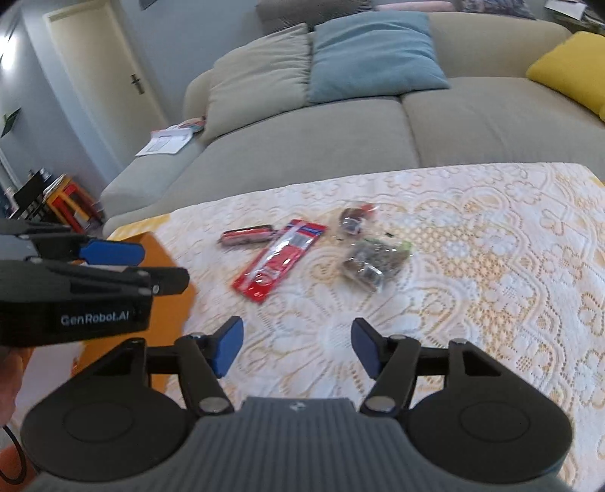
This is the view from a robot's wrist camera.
> How far back from the lens is the surface at 343,195?
42.5cm
> Compared with the surface at 107,303, is the surface at 418,109 closer to the camera?
No
> Checking: how far is the surface at 442,415 from my camera right now?
4.9cm
> How much distance separates the camera from the surface at 479,233?
28.7cm
> How far from the camera would you say the surface at 321,360 is?
25.1cm
> the camera and the surface at 501,257 less than 59cm apart?
Yes
> How distant is the surface at 343,195 from the surface at 442,415?
39.8cm
